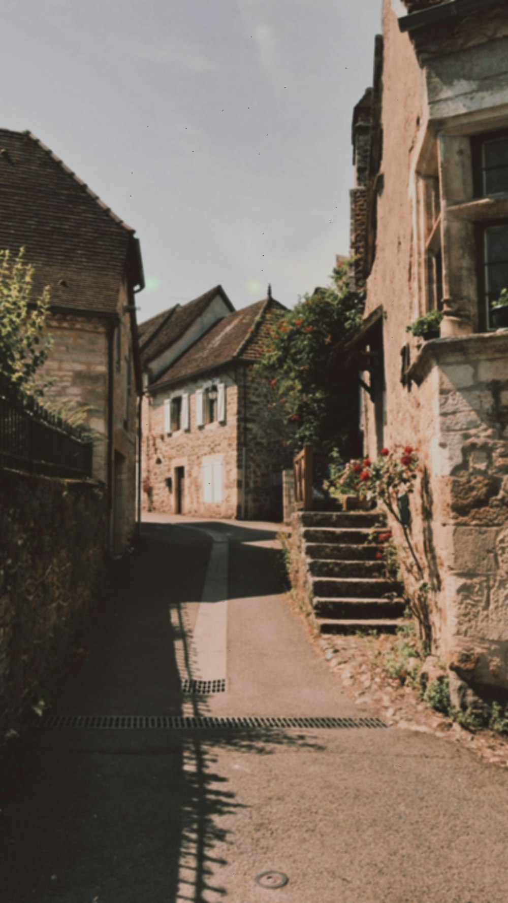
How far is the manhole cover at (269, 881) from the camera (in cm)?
309.4
